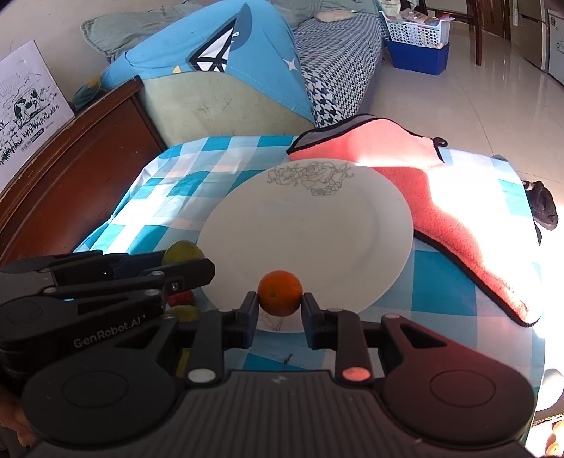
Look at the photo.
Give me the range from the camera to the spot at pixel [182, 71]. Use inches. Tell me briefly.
Somewhere near 14 inches.
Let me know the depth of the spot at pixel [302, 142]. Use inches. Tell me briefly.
Maybe 14 inches.
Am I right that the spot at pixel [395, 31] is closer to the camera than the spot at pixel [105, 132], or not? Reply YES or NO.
NO
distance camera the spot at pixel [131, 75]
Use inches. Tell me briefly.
Somewhere near 15 inches.
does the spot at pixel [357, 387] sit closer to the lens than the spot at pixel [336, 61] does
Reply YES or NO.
YES
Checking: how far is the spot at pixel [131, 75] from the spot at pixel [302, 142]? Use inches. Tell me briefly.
The distance is about 15 inches.
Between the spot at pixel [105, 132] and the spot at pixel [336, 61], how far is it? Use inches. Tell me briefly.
Looks like 22 inches.
